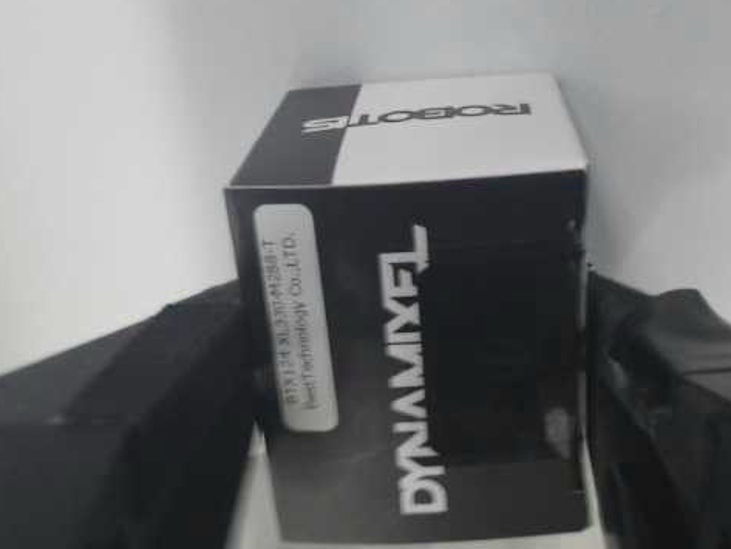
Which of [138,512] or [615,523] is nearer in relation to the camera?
[138,512]

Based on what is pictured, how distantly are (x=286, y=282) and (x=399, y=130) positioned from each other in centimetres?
2.9

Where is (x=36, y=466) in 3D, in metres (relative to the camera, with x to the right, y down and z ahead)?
(-0.027, 0.015, 0.081)

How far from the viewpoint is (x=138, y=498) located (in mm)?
94

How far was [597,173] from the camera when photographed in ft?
0.59

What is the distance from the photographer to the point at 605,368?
110 millimetres

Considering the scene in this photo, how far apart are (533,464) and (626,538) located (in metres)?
0.02

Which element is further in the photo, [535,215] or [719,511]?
[535,215]

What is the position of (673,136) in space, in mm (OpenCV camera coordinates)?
(54, -24, 175)

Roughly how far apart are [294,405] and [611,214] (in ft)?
0.25

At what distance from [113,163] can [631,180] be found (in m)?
0.09

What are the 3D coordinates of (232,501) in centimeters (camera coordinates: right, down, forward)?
(-1.7, 3.0, 13.1)

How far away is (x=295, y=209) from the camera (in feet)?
0.40

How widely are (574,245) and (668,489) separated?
0.04 meters

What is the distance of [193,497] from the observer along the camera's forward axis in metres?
0.12

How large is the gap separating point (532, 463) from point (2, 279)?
116mm

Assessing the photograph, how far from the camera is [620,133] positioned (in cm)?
17.5

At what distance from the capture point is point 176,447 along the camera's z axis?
10.5cm

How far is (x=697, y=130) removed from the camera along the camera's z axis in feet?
0.57

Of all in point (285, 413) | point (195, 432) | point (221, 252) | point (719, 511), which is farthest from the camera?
point (221, 252)

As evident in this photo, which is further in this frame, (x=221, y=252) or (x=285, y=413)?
(x=221, y=252)

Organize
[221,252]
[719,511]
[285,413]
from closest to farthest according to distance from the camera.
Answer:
1. [719,511]
2. [285,413]
3. [221,252]

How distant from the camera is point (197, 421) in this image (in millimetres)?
112
